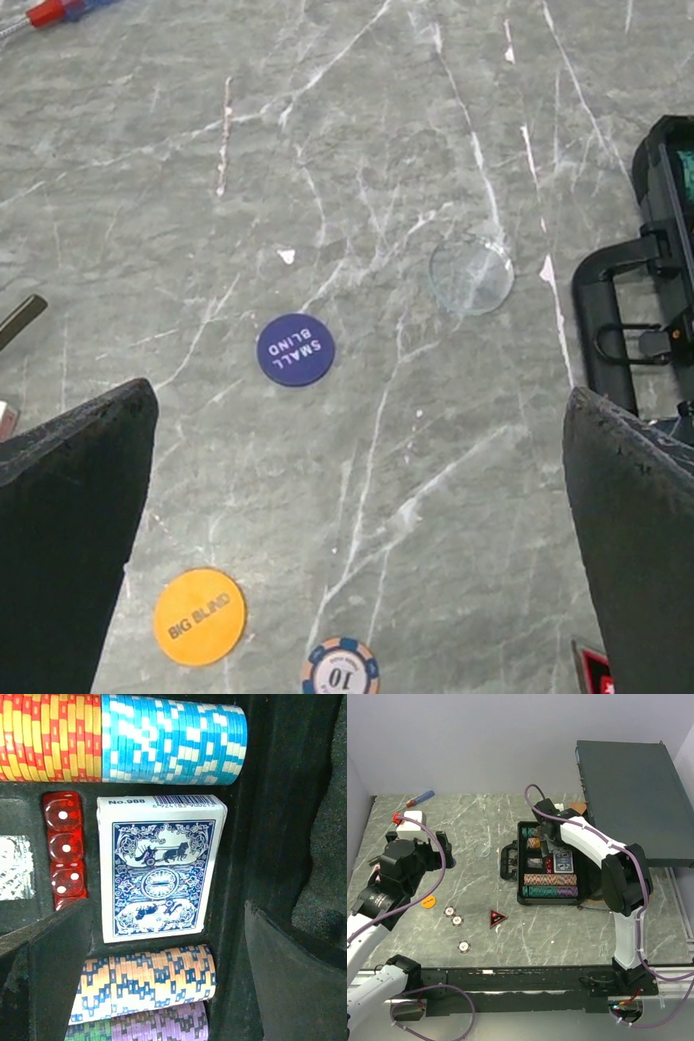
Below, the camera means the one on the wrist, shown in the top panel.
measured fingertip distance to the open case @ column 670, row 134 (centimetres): 40.9
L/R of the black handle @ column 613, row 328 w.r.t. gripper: right
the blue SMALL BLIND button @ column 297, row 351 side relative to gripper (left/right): left
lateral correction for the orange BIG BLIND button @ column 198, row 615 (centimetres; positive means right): -9.5
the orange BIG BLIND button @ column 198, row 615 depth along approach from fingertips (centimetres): 2.6
